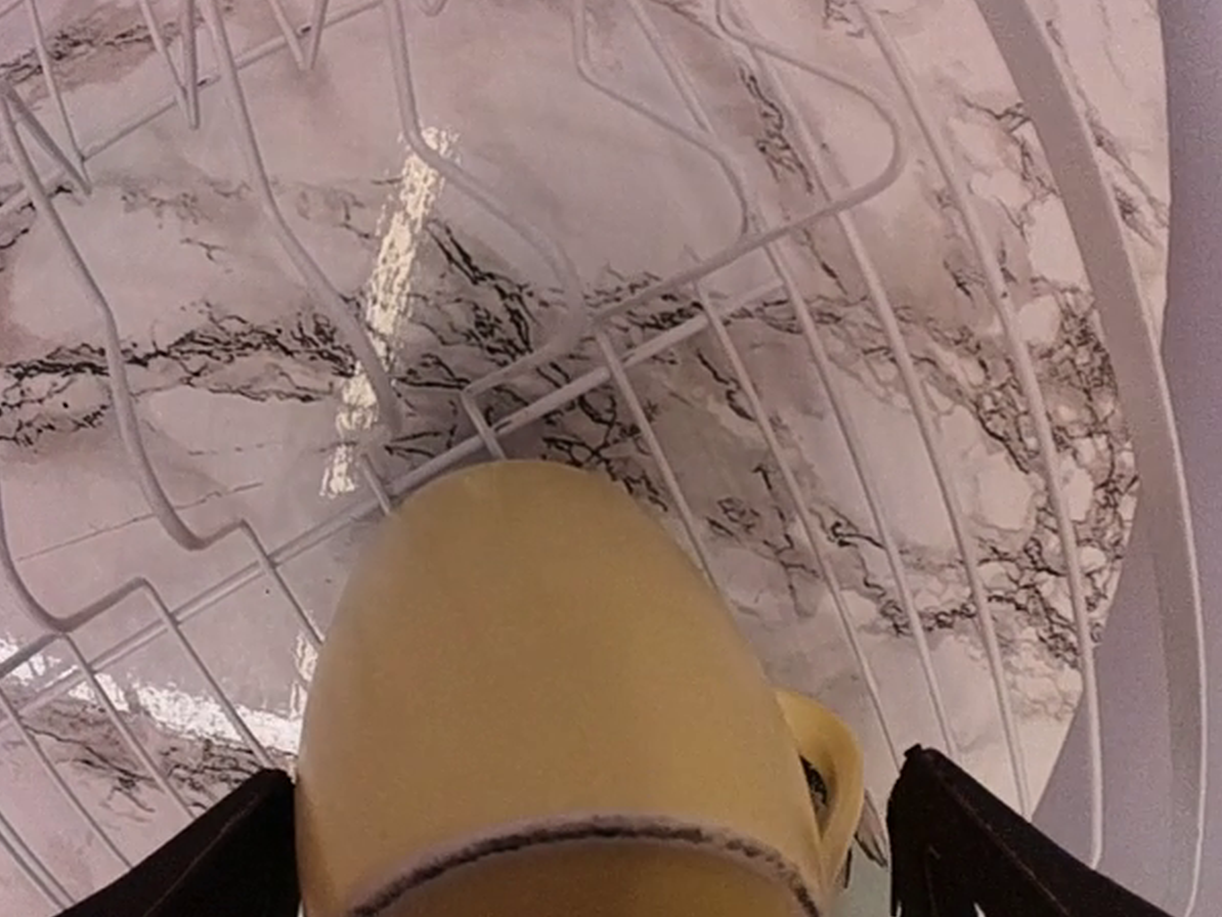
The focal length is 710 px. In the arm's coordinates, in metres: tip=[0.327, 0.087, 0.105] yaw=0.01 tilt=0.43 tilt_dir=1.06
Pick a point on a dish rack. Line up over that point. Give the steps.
Dish rack: pixel (54, 150)
Spot straight below the gripper: (509, 622)
Error right in the picture ≈ -0.130 m
Error up in the picture ≈ 0.134 m
Picture right, in the arm's axes = (cos(yaw), sin(yaw)) = (cos(0.01), sin(0.01)) = (1.000, 0.010)
Picture up, in the arm's axes = (-sin(yaw), cos(yaw)) = (-0.010, 1.000)
Move = error right * picture right + error up * picture up = -0.130 * (1.000, 0.010) + 0.134 * (-0.010, 1.000) = (-0.131, 0.133) m
Target = tip + move = (0.327, 0.087) + (-0.131, 0.133) = (0.196, 0.220) m
Distance to move = sqrt((-0.131)^2 + 0.133^2) = 0.187 m
Already lined up (within 0.02 m)? 0.187 >= 0.02, so no
